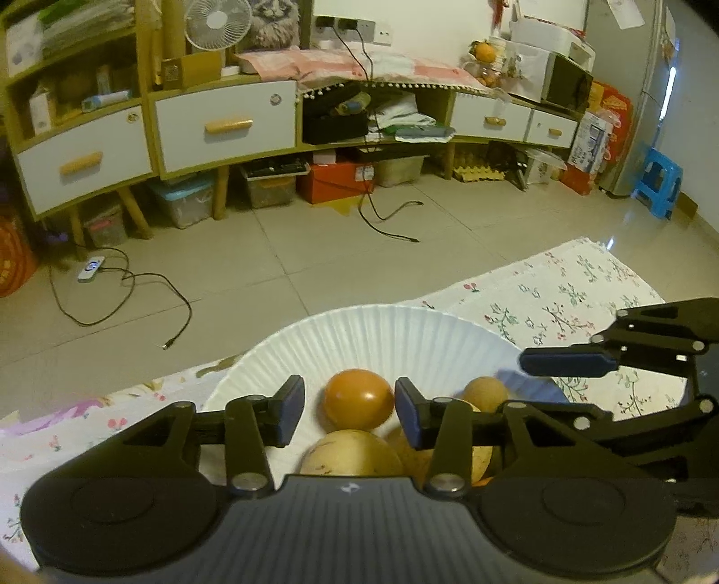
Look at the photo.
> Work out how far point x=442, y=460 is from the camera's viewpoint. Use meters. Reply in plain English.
From the lens, point x=442, y=460 is about 0.068 m away.
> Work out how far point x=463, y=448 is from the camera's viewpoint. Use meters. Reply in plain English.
From the lens, point x=463, y=448 is about 0.074 m away.
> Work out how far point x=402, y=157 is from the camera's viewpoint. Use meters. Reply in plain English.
From the lens, point x=402, y=157 is about 1.045 m away.
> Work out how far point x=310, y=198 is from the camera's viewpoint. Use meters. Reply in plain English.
From the lens, point x=310, y=198 is about 0.992 m away.
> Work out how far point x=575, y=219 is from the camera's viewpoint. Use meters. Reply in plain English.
From the lens, point x=575, y=219 is about 1.205 m away.
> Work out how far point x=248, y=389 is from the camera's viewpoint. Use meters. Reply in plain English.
From the lens, point x=248, y=389 is about 0.163 m away.
